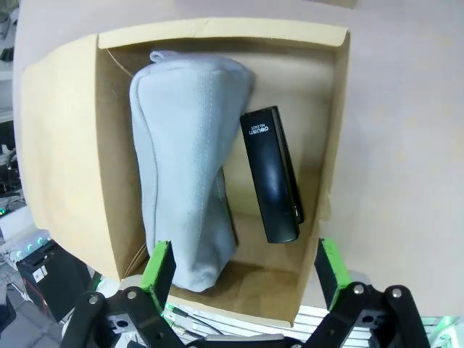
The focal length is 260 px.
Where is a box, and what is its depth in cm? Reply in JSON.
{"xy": [218, 30], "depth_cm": 13.9}
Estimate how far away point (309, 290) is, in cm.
28.6
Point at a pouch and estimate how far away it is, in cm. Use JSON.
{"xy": [185, 160], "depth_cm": 18.2}
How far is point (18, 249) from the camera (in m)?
1.518
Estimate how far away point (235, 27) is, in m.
0.136
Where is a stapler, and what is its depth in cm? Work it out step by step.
Location: (272, 177)
Edges: (257, 110), (289, 241)
Size in the image = √((289 - 257)² + (241 - 110)²) = 135 px
True size ≈ 12.2 cm
Depth = focal length × true size / size in the image = 260 × 12.2 / 135 = 23.5 cm
